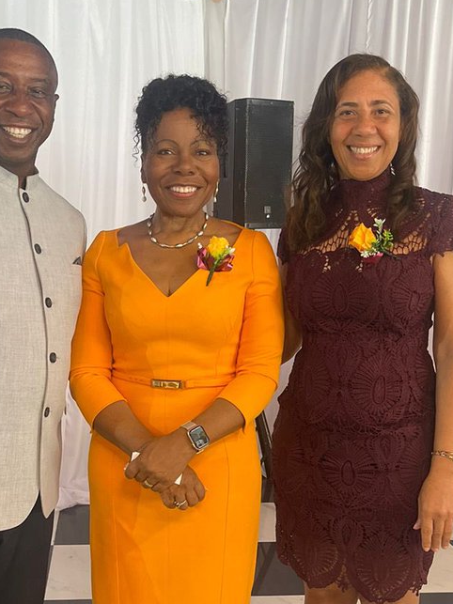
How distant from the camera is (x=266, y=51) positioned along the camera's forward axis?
456 centimetres

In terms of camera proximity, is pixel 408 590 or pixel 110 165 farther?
pixel 110 165

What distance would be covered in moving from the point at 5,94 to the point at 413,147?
85 centimetres

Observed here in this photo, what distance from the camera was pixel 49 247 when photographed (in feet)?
5.62

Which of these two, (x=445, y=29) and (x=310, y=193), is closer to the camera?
(x=310, y=193)

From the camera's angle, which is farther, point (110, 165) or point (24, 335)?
point (110, 165)

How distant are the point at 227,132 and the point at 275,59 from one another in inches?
112

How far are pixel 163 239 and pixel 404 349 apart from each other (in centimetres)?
56

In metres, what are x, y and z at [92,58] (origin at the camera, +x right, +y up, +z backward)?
(-0.65, 1.17, -4.13)

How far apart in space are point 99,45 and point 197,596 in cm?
310

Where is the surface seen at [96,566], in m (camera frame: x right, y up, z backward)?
(-0.29, -0.59, -1.80)

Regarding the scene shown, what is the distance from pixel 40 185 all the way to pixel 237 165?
1.86 meters

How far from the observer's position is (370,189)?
1.81 metres

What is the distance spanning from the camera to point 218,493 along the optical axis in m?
1.72

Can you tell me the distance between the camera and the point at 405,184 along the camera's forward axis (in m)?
1.80

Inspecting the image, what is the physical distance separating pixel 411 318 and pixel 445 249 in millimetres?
153

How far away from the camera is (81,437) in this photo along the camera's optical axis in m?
4.15

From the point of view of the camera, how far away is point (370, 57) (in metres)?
1.84

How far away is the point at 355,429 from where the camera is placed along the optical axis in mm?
1758

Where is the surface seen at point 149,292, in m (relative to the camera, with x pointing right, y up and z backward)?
(-0.16, 0.02, -1.73)

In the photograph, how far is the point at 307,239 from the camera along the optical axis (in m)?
1.85
